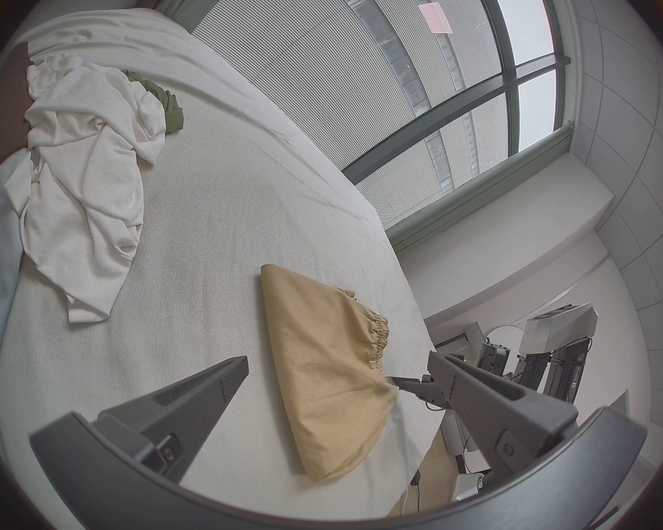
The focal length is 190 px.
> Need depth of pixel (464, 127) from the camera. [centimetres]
104 cm
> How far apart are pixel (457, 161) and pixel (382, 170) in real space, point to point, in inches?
27 in
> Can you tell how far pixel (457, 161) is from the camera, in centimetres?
128 cm
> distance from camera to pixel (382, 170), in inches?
52 in
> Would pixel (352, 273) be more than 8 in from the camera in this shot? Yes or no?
Yes
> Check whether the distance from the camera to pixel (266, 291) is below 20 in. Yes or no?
Yes
